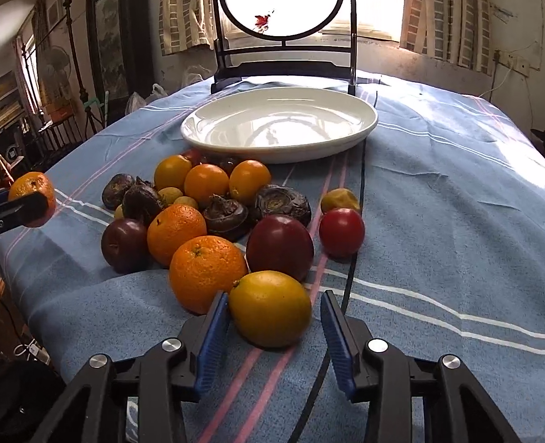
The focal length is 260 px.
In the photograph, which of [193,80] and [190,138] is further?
[193,80]

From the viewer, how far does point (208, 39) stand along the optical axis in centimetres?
109.1

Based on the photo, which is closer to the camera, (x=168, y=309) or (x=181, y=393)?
(x=181, y=393)

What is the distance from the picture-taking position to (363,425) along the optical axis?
0.07 m

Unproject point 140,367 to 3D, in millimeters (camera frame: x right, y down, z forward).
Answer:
(-41, 44, 62)

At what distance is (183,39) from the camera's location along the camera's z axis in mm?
1035

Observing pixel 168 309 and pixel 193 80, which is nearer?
pixel 168 309

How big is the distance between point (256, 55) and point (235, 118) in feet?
3.72

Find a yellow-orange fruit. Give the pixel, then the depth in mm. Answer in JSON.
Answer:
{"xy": [270, 309], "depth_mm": 107}

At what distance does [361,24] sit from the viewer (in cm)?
90.9

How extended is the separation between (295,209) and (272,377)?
0.11m

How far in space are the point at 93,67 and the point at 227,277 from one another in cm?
221.3

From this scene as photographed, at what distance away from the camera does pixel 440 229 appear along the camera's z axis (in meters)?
0.18

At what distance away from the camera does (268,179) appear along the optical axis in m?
0.21

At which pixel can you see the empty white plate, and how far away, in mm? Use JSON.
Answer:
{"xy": [362, 132], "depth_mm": 241}

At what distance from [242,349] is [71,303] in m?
0.12

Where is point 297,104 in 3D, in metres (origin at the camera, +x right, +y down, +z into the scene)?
(0.041, -0.193, 0.390)

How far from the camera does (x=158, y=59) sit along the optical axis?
4.476ft

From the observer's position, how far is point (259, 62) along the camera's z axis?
22.67 inches
